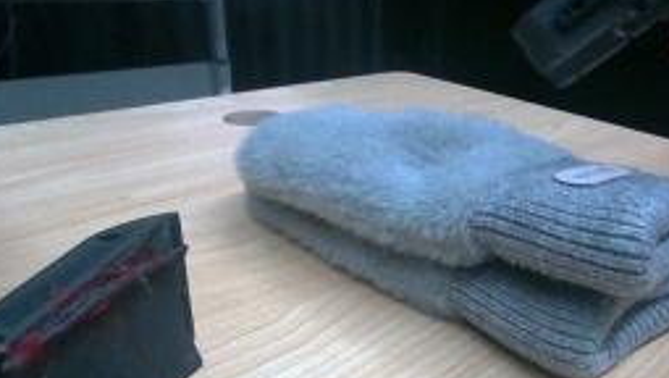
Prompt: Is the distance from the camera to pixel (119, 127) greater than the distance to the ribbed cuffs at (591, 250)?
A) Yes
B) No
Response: A)

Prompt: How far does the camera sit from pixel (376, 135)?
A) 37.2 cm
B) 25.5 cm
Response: B)

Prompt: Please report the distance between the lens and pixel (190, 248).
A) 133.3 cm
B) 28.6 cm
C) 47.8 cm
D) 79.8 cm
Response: B)

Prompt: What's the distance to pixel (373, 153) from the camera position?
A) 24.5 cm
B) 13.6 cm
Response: A)

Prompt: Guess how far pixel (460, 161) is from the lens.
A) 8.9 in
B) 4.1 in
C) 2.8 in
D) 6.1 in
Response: A)

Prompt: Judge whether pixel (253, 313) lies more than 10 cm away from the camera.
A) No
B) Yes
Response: B)

